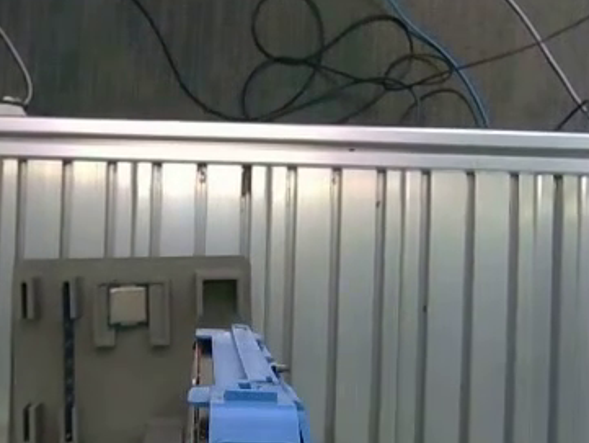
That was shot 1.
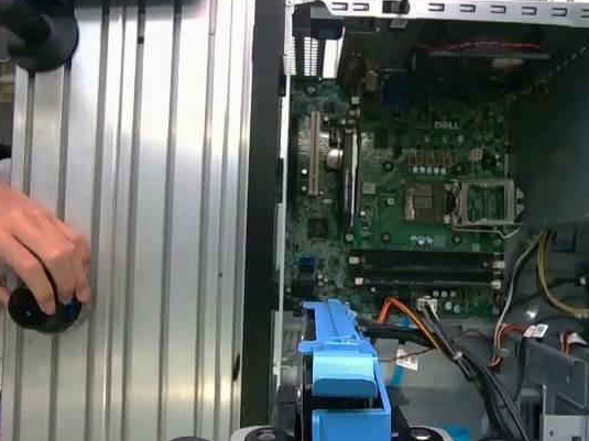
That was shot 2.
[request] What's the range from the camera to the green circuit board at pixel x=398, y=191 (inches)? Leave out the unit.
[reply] 18.0
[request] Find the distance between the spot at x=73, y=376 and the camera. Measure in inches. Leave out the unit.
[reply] 18.6
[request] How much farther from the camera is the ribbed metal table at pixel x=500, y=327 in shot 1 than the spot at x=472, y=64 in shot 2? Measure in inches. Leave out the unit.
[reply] 10.4
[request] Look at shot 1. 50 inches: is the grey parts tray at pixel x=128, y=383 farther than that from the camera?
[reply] no
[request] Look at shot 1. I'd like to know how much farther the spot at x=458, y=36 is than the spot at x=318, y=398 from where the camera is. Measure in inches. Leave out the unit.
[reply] 36.4
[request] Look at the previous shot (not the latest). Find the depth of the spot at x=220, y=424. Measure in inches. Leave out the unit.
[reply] 4.8
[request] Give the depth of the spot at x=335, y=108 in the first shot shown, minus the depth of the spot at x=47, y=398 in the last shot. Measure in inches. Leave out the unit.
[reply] 38.8
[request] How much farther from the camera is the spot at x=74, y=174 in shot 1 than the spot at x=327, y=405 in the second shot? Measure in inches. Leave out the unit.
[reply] 17.1
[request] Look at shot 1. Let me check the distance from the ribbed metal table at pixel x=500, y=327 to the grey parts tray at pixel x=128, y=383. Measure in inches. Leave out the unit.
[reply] 13.1
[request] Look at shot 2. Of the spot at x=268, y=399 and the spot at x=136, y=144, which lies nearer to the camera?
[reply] spot at x=268, y=399
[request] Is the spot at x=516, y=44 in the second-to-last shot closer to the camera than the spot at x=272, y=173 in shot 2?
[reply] no
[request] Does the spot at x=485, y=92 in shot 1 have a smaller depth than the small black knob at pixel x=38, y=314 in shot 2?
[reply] no
